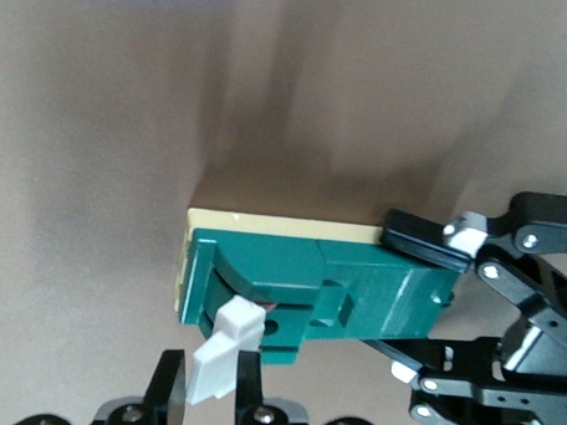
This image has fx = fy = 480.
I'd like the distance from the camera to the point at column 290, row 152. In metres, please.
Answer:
0.188 metres
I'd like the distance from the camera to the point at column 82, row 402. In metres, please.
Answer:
0.228 metres
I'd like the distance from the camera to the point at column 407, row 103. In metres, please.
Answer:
0.189 metres
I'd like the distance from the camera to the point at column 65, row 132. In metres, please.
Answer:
0.163 metres
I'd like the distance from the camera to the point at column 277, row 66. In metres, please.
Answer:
0.170 metres
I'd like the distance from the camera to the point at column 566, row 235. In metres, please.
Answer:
0.164 metres
